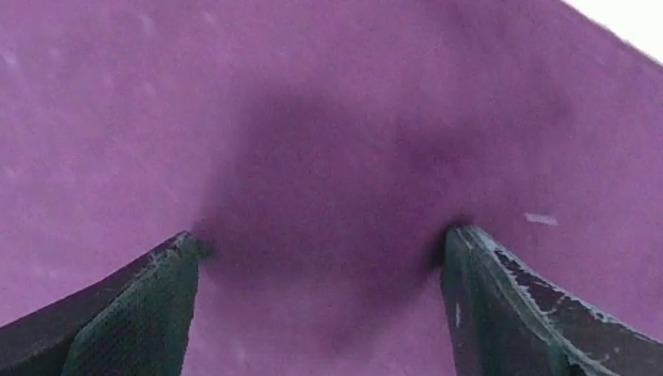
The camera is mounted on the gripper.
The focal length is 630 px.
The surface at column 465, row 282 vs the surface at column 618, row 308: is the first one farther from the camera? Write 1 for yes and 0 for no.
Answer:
0
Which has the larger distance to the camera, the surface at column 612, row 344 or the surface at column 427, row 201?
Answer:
the surface at column 427, row 201
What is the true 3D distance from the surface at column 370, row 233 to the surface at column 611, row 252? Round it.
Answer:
6 cm
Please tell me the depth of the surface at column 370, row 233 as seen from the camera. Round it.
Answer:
15 cm
